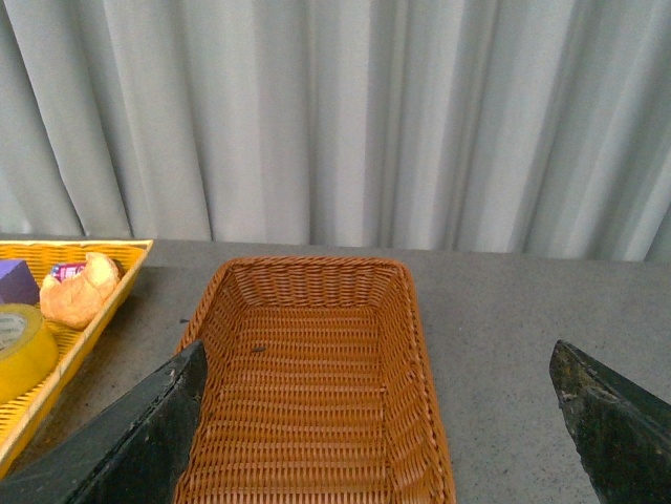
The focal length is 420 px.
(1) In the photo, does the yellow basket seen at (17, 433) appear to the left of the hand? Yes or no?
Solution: yes
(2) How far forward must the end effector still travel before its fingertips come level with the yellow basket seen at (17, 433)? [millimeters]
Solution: around 138 mm
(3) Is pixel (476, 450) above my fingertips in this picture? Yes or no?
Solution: no
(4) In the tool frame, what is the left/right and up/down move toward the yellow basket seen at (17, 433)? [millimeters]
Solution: left: 262 mm / down: 216 mm
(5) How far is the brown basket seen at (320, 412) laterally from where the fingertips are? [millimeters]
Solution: left: 24 mm
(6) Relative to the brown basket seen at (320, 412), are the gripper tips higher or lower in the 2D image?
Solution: higher
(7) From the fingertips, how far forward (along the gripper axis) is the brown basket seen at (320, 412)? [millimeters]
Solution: around 200 mm
